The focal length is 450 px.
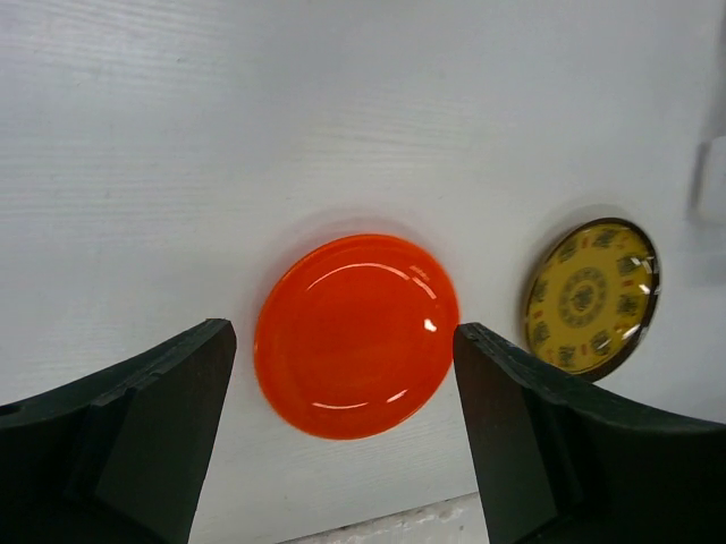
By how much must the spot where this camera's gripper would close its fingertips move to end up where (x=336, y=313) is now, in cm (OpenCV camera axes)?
(-0.9, 0.6, 15.1)

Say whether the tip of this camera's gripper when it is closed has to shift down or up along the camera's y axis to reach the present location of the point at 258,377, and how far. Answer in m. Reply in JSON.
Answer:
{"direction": "down", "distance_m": 0.047}

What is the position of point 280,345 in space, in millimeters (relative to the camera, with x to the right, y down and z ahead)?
(-50, 43, 288)

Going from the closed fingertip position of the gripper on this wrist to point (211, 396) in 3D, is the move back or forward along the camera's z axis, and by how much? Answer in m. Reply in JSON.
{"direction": "back", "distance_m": 0.023}

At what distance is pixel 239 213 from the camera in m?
0.269

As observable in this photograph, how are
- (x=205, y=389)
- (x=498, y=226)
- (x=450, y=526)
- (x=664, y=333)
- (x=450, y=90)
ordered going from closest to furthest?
(x=205, y=389) < (x=450, y=90) < (x=498, y=226) < (x=450, y=526) < (x=664, y=333)

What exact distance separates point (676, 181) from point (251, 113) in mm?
373

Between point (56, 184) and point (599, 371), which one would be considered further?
point (599, 371)

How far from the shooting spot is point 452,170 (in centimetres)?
31.1

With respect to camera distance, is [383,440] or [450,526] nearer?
[383,440]

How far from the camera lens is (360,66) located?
0.272 m

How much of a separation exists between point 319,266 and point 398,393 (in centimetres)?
11.8

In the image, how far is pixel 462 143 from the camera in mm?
308

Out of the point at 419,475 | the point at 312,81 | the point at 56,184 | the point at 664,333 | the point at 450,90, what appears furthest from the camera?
the point at 664,333

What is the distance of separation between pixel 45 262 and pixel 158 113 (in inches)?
4.02

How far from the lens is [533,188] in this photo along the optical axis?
13.35 inches

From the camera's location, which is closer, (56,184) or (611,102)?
(56,184)

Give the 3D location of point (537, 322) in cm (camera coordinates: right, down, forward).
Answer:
(14.9, 3.6, 37.0)

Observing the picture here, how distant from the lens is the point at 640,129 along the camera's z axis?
362 millimetres

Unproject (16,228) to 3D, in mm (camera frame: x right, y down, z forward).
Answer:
(-181, -27, 232)

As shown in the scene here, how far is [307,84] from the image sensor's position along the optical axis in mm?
264

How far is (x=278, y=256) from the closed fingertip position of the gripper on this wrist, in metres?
0.146

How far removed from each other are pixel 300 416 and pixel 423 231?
155mm

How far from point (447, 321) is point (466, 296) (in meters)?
0.030

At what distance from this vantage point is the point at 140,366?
9.7 centimetres

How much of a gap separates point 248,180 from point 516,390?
0.218 meters

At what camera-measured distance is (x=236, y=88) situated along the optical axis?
0.251m
